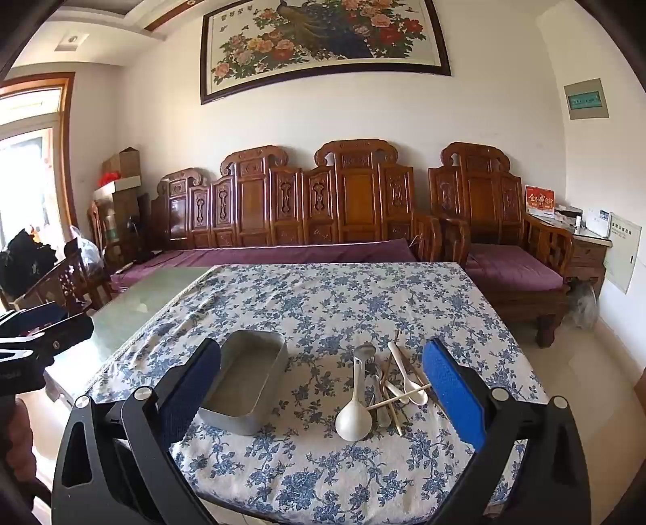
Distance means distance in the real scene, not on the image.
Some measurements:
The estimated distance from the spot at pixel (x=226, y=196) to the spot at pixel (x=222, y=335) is 54.2in.
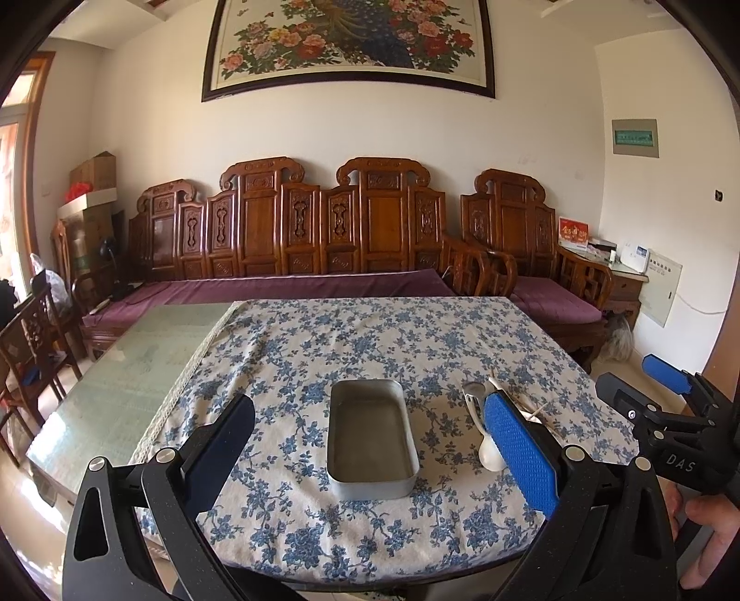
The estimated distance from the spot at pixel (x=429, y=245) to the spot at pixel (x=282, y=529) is 59.7in.
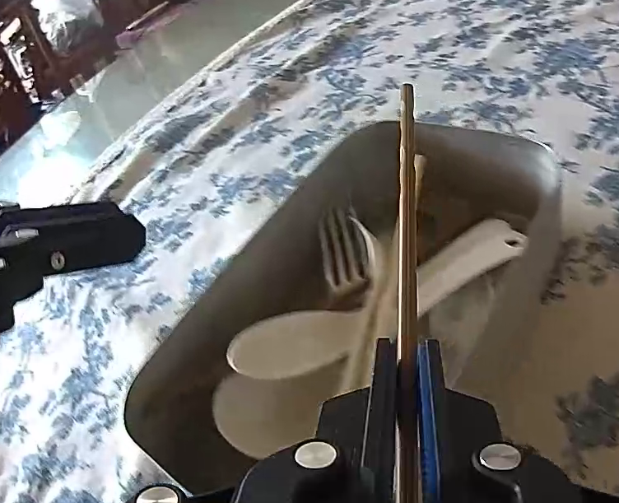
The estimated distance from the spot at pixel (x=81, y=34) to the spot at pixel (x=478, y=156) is 73.0in.
